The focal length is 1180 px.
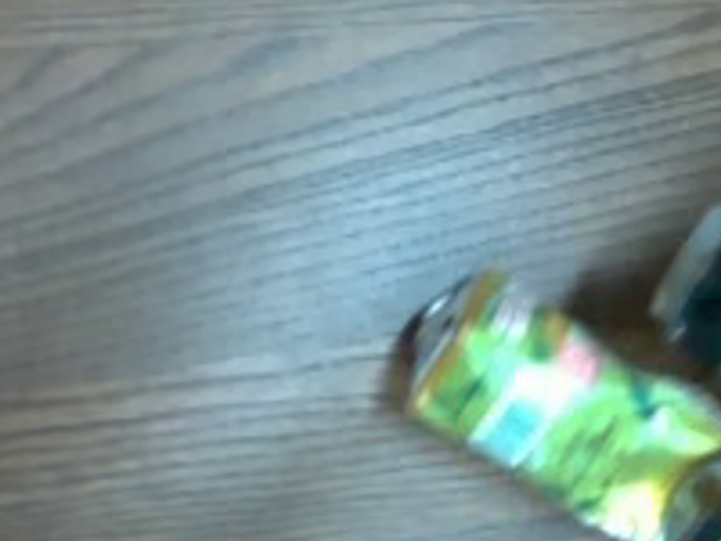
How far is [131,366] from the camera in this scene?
0.438m

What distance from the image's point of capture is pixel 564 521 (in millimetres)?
450

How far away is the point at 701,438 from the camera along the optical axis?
15.70 inches

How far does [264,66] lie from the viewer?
0.453 metres

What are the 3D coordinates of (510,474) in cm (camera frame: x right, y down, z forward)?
(5.8, 7.6, 45.0)

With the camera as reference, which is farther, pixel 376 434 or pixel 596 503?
pixel 376 434

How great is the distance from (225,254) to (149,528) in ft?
0.319

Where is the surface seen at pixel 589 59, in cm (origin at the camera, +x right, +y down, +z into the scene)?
(9.4, -8.6, 46.9)

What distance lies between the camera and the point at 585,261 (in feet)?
1.512

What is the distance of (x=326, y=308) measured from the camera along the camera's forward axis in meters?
0.447

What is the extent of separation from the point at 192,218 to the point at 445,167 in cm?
9.6

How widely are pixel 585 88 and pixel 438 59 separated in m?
0.062

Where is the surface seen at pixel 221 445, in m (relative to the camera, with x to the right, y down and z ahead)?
(-0.046, 0.061, 0.439)

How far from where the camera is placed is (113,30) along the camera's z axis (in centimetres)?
44.9

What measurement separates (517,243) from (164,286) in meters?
0.132

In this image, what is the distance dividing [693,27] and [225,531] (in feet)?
0.888

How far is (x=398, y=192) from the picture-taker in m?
0.455

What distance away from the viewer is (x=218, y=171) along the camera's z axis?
44.8 centimetres

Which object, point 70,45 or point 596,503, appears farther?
point 70,45

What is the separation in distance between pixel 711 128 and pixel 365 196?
0.148 meters

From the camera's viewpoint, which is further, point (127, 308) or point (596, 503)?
point (127, 308)
